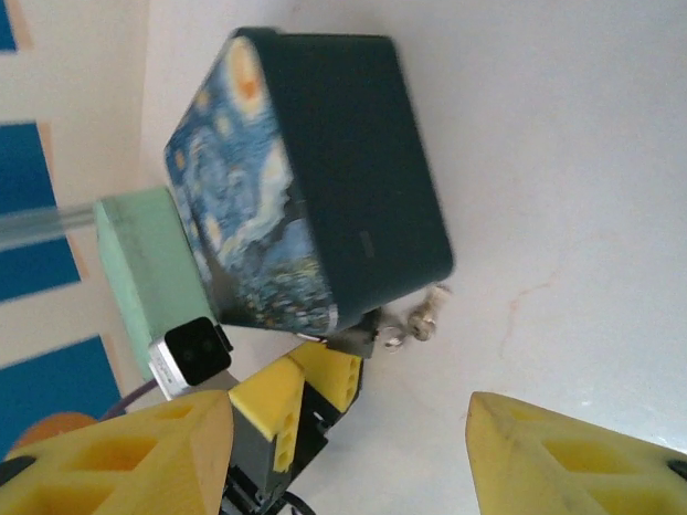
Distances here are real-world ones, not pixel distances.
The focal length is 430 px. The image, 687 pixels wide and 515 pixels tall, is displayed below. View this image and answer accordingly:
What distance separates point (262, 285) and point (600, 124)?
15.9 centimetres

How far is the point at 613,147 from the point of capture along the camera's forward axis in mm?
141

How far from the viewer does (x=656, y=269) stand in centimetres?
14.0

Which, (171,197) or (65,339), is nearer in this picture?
(171,197)

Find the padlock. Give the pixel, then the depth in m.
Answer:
[357,338], 0.262 m

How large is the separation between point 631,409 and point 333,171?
0.145 meters

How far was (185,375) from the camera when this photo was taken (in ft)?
0.924

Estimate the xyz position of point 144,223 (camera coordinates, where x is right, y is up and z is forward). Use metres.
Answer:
(-0.266, 0.045, 0.574)

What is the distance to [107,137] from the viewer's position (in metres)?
0.676

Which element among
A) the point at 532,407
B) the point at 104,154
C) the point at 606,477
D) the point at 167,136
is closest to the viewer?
the point at 606,477

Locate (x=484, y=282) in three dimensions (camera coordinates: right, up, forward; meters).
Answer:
(0.065, -0.011, 0.199)

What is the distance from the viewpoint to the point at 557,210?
0.162 metres

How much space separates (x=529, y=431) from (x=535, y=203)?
0.116 m

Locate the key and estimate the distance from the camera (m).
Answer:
(430, 311), 0.234 m

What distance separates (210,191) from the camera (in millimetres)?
245

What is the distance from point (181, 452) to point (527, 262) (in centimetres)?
15.2

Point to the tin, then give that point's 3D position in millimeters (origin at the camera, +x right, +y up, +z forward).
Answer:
(324, 180), at (-8, 31, 174)

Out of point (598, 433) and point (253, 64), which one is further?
point (253, 64)

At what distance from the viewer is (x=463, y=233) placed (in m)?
0.201

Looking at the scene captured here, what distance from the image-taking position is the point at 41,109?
57.2cm
